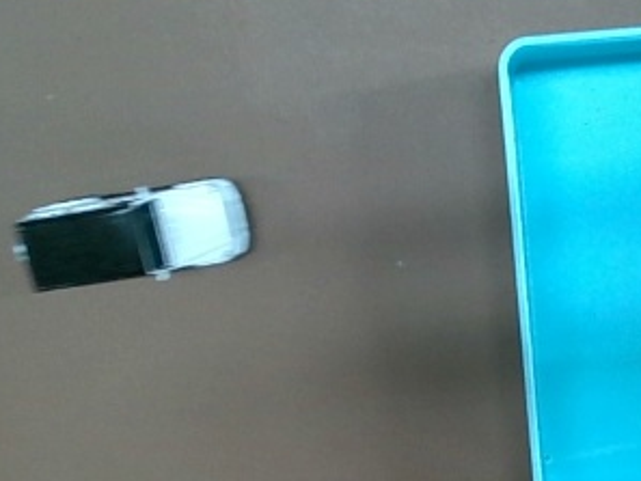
**Check whether the distance from the camera to the point at column 402, row 100 is below 24 cm.**
no

**For my depth test, please say which of the point at column 536, row 55 and the point at column 1, row 134 is the farther object.**
the point at column 1, row 134

**What's the depth of the point at column 486, row 205 in this frame?**
approx. 51.7 cm

**Report the point-to-point distance between the point at column 214, row 223 and the point at column 536, row 55.**
approx. 21.2 cm

**Compute the depth of the point at column 214, row 223 in camera coordinates.**
approx. 51.8 cm

**I'd like to know the distance between the point at column 486, row 205 and the point at column 262, row 406.**
approx. 20.1 cm

